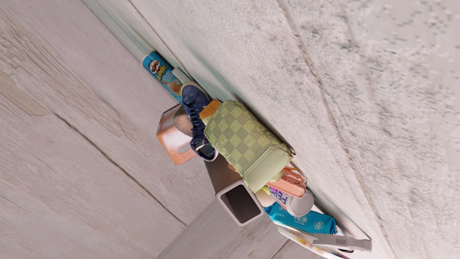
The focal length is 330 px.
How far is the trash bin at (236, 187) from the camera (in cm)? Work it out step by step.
Opposite edges: (207, 161), (254, 220)
True size across the view: about 24.2 cm
Apparent size = sqrt((254 - 207)^2 + (220 - 161)^2) = 75 px
Depth = focal length * true size / apparent size = 330 * 24.2 / 75 = 106.5 cm
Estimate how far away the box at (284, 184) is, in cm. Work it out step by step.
Opposite edges: (229, 164), (303, 195)
True size across the view: about 18.1 cm
Apparent size = sqrt((303 - 229)^2 + (195 - 164)^2) = 80 px
Depth = focal length * true size / apparent size = 330 * 18.1 / 80 = 74.7 cm
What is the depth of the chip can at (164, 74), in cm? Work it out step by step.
Opposite edges: (141, 61), (181, 102)
True size across the view: about 20.3 cm
Apparent size = sqrt((181 - 141)^2 + (102 - 61)^2) = 57 px
Depth = focal length * true size / apparent size = 330 * 20.3 / 57 = 117.5 cm
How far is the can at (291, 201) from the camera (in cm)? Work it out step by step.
Opposite edges: (270, 195), (313, 198)
True size across the view: about 11.9 cm
Apparent size = sqrt((313 - 270)^2 + (198 - 195)^2) = 43 px
Depth = focal length * true size / apparent size = 330 * 11.9 / 43 = 91.3 cm
